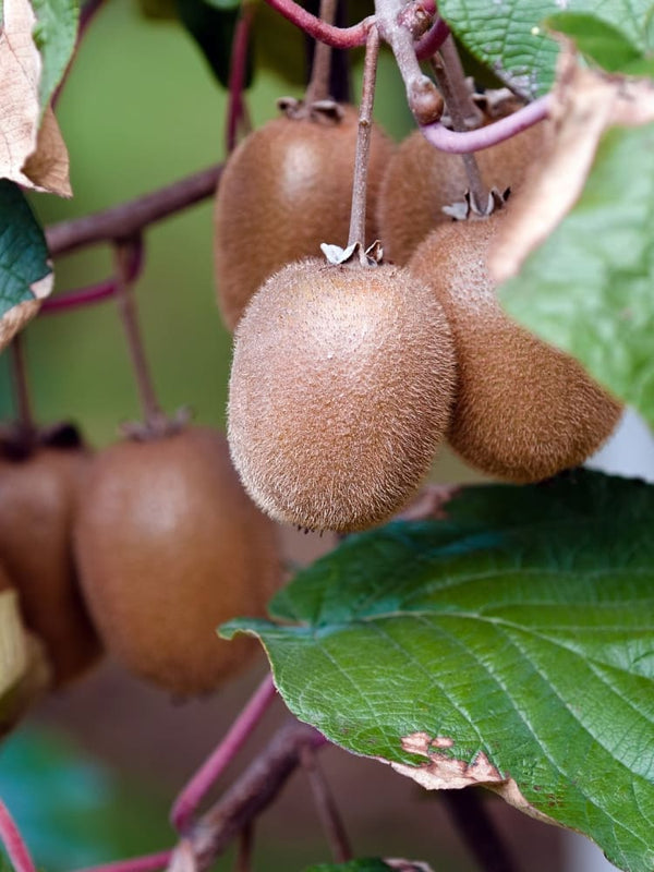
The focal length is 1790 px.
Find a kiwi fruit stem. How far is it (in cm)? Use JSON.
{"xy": [363, 146], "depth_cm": 42.2}
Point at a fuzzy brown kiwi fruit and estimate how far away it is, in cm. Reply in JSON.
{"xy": [339, 394], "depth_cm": 42.0}
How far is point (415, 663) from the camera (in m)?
0.476
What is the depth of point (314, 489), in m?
0.429
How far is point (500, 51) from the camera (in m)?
0.420
